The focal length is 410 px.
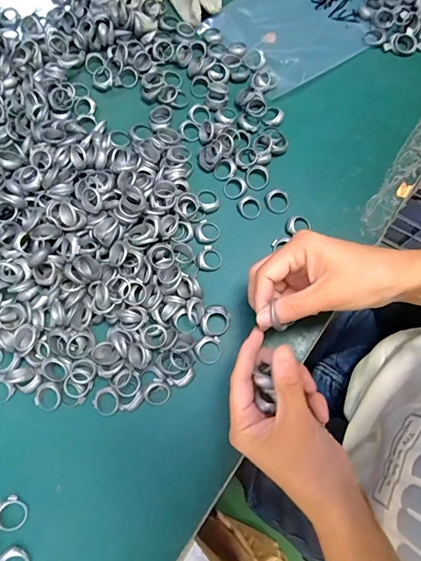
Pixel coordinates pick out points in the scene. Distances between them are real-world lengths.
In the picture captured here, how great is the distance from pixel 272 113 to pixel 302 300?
23.2 cm

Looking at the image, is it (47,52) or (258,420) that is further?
(47,52)

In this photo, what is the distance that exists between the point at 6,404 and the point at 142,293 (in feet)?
0.47

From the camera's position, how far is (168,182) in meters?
0.37

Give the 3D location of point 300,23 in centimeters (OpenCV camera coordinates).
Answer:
(10.5, -29.9, 45.9)

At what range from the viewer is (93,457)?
1.112 feet

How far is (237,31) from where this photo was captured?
45.2 cm

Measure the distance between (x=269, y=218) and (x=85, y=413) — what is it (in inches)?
9.40

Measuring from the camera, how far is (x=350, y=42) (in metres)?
0.45

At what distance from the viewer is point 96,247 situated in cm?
35.7

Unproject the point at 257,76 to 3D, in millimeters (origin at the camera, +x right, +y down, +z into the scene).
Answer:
(50, -219, 427)

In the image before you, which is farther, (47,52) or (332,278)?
(47,52)

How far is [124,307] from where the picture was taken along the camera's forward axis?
34.9 centimetres

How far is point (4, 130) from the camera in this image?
1.355ft

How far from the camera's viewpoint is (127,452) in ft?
1.12

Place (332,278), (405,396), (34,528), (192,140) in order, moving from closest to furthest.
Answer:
(332,278), (34,528), (405,396), (192,140)

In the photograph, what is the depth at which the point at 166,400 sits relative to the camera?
13.61 inches

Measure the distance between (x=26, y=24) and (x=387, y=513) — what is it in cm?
57.2

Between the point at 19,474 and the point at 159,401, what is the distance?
123 mm

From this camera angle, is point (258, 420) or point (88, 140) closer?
point (258, 420)

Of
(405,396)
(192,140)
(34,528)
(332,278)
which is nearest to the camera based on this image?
(332,278)

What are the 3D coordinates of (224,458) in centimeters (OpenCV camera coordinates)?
(1.2, 14.4, 33.4)

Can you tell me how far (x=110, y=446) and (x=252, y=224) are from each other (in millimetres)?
232
